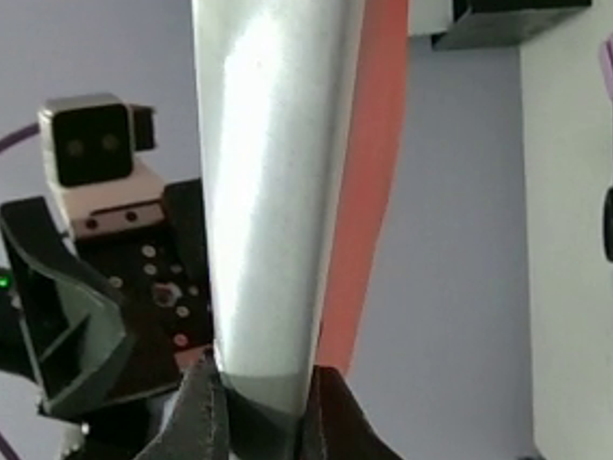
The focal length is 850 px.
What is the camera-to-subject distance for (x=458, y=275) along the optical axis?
932 mm

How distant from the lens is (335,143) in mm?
104

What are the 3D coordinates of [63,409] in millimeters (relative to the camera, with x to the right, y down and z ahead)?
(-102, 75, 352)

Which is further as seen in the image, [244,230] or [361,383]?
[361,383]

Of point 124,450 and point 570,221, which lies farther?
point 570,221

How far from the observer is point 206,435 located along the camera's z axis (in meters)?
0.105

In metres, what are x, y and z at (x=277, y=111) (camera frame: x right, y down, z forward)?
(-0.003, -0.014, 0.099)

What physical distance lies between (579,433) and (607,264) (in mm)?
176

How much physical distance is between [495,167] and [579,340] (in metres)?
0.271

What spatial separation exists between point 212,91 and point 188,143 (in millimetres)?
831

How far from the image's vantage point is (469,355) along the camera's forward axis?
37.03 inches

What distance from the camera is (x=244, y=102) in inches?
3.96

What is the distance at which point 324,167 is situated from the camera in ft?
0.345

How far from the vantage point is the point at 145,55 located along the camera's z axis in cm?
91.6

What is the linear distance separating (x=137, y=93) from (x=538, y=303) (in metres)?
0.473

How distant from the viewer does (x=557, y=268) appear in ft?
2.502

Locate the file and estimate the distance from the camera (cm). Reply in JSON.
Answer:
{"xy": [290, 50], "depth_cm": 9.4}
